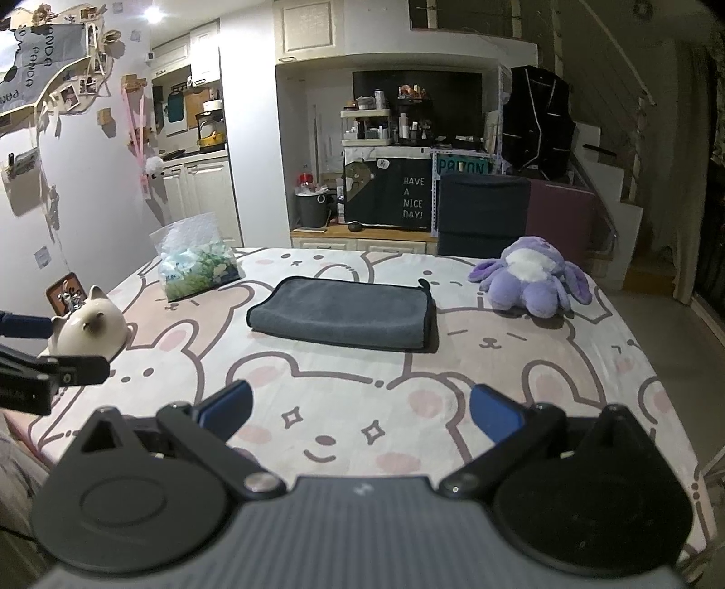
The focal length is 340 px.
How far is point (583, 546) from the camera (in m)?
0.03
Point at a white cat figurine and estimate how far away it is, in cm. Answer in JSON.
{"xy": [96, 330], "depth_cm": 44.5}
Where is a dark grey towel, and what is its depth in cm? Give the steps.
Position in the image: (311, 309)
Edges: (249, 310), (434, 316)
Apparent size = sqrt((434 - 249)**2 + (316 - 310)**2) = 185 px
Actual size ~ 30.2 cm
Distance from the camera = focal length * actual size / apparent size = 340 * 30.2 / 185 = 55.5 cm
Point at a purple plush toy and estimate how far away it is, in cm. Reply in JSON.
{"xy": [529, 272], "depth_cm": 54.6}
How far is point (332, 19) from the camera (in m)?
1.49
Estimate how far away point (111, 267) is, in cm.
95.9
